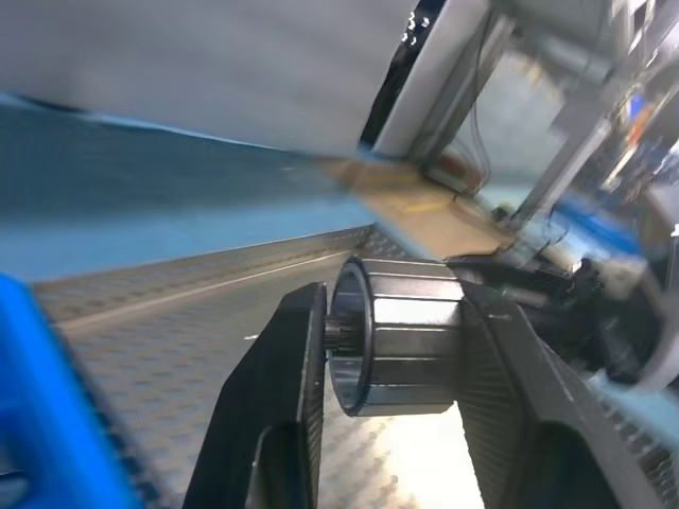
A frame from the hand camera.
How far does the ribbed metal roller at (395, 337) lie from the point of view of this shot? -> The camera sees the ribbed metal roller at (395, 337) at a depth of 3.2 inches.
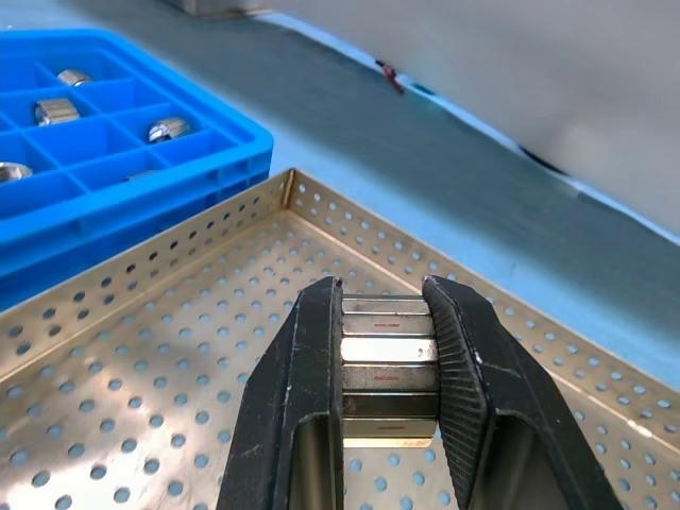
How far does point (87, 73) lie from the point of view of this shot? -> The camera sees point (87, 73) at a depth of 14.1 inches.
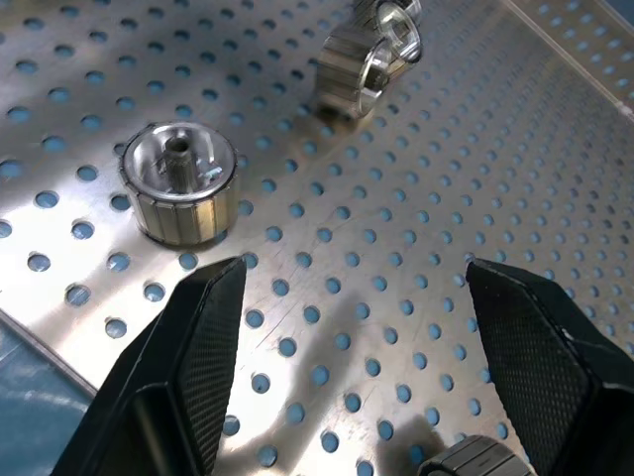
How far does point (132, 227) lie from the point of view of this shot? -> The camera sees point (132, 227) at a depth of 5.2 inches.
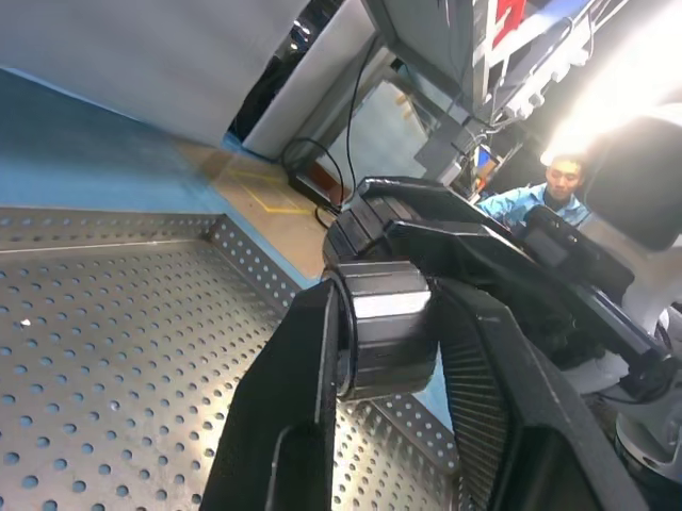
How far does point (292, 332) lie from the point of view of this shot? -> The camera sees point (292, 332) at a depth of 3.0 inches.
